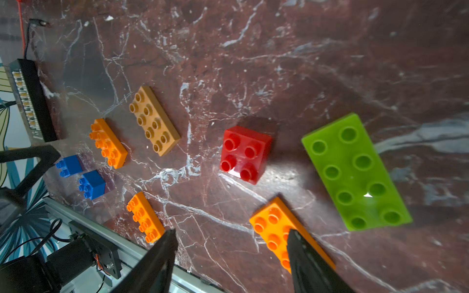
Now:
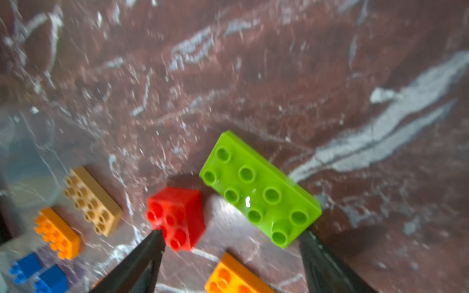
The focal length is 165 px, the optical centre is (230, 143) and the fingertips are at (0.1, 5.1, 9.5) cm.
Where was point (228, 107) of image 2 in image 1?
[339, 60]
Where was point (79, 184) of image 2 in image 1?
[146, 103]
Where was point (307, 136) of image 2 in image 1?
[419, 110]
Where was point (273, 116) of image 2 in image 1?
[389, 80]
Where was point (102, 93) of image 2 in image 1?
[194, 15]
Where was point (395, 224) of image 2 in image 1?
out of view
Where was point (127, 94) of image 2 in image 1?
[223, 22]
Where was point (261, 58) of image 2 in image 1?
[404, 15]
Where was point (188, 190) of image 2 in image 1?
[261, 133]
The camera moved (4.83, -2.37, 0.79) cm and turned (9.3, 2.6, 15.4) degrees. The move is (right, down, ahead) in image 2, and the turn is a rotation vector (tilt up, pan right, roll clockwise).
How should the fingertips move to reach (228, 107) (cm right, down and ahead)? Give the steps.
Same point in image 1: (339, 60)
Lens distortion: small
Corrected for the turn = (339, 60) rotated by (-9.3, -2.6, -15.4) degrees = (301, 71)
Shift in x = 301 - 228 = 73 px
Pixels from centre = 301 - 230 = 71 px
Depth = (focal length · move right - pixels from centre · move ahead) / shift = (165 · 4.83 - 71 · 0.79) / 73 = (796.95 - 56.09) / 73 = 740.86 / 73 = 10.1 cm
Right of the camera = (x - centre x) · depth / focal length = (228 - 230) · 10.1 / 165 = -0.1 cm
Down from the camera = (y - centre y) · depth / focal length = (107 - 143) · 10.1 / 165 = -2.2 cm
From the fingertips = (right, down, depth) - fingertips = (-0.1, -2.2, 10.1) - (0.1, 5.1, 9.5) = (-0.2, -7.3, 0.6) cm
Would the fingertips close on that exact spot? no
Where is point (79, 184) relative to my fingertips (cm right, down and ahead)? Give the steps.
Same point in image 1: (146, 103)
Lens distortion: small
Corrected for the turn = (146, 103) rotated by (-9.3, -2.6, -15.4) degrees = (134, 154)
Shift in x = 134 - 79 = 55 px
Pixels from centre = 134 - 230 = -96 px
Depth = (focal length · move right - pixels from centre · move ahead) / shift = (165 · 4.83 - (-96) · 0.79) / 55 = (796.95 - (-75.84)) / 55 = 872.79 / 55 = 15.9 cm
Right of the camera ≈ -14.7 cm
Down from the camera ≈ 3.7 cm
From the fingertips = (right, down, depth) - fingertips = (-14.7, 3.7, 15.9) - (0.1, 5.1, 9.5) = (-14.8, -1.4, 6.4) cm
Would the fingertips close on that exact spot? no
